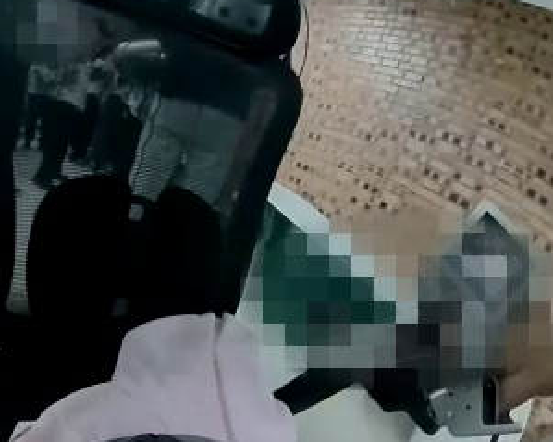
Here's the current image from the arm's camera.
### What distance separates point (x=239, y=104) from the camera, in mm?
460

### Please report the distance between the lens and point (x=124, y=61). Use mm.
330

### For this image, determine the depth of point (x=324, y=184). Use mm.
2223

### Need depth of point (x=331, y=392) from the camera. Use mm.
409

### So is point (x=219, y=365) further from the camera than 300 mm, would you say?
yes

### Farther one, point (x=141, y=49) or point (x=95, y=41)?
point (x=141, y=49)

